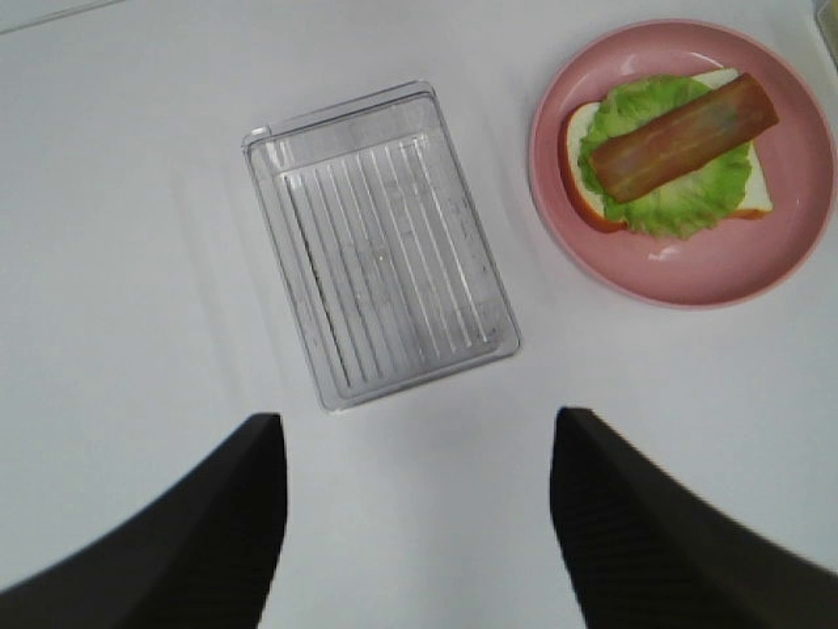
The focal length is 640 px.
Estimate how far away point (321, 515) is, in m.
0.428
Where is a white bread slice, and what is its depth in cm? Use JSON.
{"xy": [754, 206], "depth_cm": 44.4}
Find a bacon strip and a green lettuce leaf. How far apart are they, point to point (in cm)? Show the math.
Bacon strip: pixel (635, 163), depth ≈ 44.1 cm
Green lettuce leaf: pixel (697, 199), depth ≈ 44.1 cm
Gap across the image ≈ 4.8 cm
Depth gap = 44.1 − 44.1 = 0.0 cm
Straight-line distance = √(gap across the image² + depth gap²) = √(4.8² + 0.0²) = 4.8 cm
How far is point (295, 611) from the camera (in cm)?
41.7
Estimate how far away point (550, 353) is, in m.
0.450
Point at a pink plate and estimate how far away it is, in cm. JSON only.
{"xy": [728, 262], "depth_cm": 45.5}
